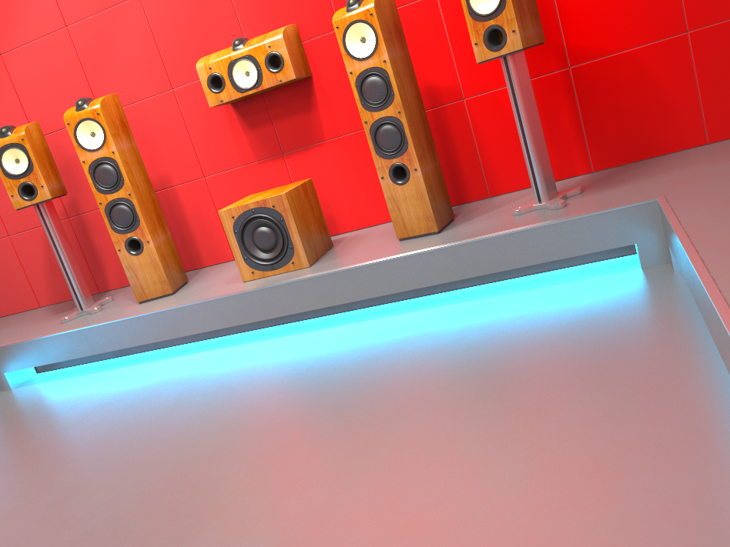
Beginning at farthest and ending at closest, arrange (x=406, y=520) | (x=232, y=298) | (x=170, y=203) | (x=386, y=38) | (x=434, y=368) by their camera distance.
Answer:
1. (x=170, y=203)
2. (x=232, y=298)
3. (x=386, y=38)
4. (x=434, y=368)
5. (x=406, y=520)

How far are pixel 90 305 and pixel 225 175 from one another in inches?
40.8

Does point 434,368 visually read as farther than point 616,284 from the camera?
No

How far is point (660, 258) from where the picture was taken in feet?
8.29

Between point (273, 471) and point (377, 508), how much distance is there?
43cm

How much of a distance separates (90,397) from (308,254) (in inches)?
46.7

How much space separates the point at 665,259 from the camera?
8.28 feet

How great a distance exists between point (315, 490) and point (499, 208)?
1768mm

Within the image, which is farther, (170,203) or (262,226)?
(170,203)

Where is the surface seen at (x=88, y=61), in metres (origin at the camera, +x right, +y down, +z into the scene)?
(-1.54, -1.18, 3.79)

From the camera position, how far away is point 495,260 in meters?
2.70

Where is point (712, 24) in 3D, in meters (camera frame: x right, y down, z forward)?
(1.48, -1.07, 2.93)

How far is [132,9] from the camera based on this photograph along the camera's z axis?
3.62 meters

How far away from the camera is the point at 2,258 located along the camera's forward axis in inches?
174

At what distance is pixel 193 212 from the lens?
3914mm

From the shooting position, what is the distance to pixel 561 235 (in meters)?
2.60

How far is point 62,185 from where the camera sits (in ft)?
12.2

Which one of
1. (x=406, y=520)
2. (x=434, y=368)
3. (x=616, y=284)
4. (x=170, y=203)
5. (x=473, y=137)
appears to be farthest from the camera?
(x=170, y=203)

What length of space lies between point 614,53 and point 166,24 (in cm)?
225

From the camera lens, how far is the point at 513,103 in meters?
2.77

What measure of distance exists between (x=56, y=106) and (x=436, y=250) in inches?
100

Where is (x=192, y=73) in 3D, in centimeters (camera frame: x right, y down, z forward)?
(-92, -107, 364)

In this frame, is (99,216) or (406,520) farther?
(99,216)
